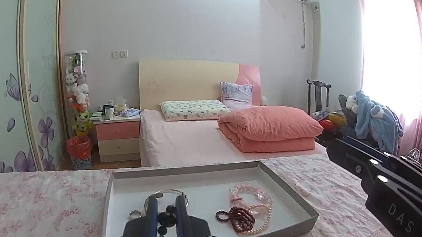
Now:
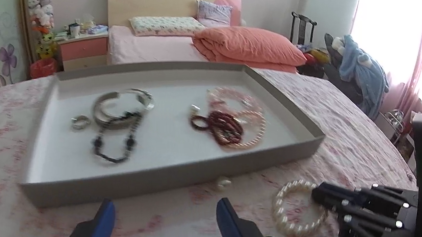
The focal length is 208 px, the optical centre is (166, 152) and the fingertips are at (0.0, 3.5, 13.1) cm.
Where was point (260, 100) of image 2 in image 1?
[270, 191]
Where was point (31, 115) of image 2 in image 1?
[92, 204]
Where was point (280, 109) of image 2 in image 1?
[286, 197]
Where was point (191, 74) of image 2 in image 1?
[217, 174]
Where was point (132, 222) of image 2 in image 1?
out of view
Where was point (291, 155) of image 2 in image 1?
[290, 234]
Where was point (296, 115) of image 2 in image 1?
[297, 201]
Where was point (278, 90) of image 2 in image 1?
[284, 181]
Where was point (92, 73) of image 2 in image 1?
[140, 174]
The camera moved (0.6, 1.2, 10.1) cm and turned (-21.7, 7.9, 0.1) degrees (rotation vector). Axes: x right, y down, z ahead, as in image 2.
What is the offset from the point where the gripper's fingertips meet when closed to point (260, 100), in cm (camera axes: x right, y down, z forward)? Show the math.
Match in image 1: (270, 191)
Lens distortion: too large to triangulate
Estimated depth ≈ 31.1 cm
Right of the camera ≈ 15.6 cm
Down from the camera ≈ -8.5 cm
Offset = (right, down, depth) - fingertips = (15.6, -8.5, 31.1) - (0.0, 3.5, 13.1) = (15.6, -12.0, 18.0) cm
Is that point where the fingertips would close? no
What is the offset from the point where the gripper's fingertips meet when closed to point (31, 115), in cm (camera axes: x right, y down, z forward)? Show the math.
Match in image 1: (92, 204)
Lens distortion: too large to triangulate
Estimated depth ≈ 24.4 cm
Right of the camera ≈ -18.9 cm
Down from the camera ≈ -5.1 cm
Offset = (right, down, depth) - fingertips = (-18.9, -5.1, 24.4) - (0.0, 3.5, 13.1) = (-18.9, -8.6, 11.3) cm
Is that point where the fingertips would close? no
